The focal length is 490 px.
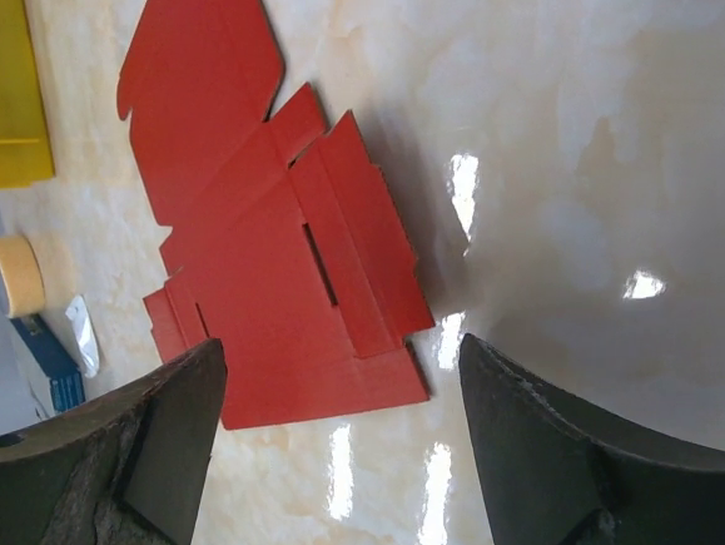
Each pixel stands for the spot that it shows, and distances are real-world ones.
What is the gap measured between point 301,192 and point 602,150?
0.111 m

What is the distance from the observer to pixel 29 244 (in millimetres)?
597

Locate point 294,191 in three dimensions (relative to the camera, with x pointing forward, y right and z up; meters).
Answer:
(0.197, -0.027, 0.032)

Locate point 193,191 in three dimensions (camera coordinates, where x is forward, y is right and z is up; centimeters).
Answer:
(26.2, -9.1, 4.4)

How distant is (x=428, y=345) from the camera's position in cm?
16.9

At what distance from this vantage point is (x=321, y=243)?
0.623 ft

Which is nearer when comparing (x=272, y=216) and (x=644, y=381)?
(x=644, y=381)

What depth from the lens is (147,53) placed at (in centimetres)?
26.9

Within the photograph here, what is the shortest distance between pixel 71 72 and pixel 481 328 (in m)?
0.370

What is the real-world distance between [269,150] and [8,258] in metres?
0.533

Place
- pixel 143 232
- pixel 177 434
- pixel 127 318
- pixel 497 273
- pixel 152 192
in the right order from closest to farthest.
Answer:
pixel 177 434 < pixel 497 273 < pixel 152 192 < pixel 143 232 < pixel 127 318

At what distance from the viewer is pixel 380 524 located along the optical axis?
21.0cm

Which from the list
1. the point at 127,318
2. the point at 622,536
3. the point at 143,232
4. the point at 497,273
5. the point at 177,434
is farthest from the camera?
the point at 127,318

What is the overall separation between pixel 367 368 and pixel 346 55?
113mm

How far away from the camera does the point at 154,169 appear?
292 millimetres

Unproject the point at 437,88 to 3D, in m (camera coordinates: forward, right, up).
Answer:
(0.146, 0.022, 0.054)

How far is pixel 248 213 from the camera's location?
226 mm

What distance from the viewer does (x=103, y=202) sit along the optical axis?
1.227 feet

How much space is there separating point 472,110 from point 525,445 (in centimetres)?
9.1

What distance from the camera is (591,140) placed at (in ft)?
0.389

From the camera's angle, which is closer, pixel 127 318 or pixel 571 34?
pixel 571 34

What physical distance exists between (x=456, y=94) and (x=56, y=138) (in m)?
0.413

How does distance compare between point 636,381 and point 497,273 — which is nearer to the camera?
point 636,381
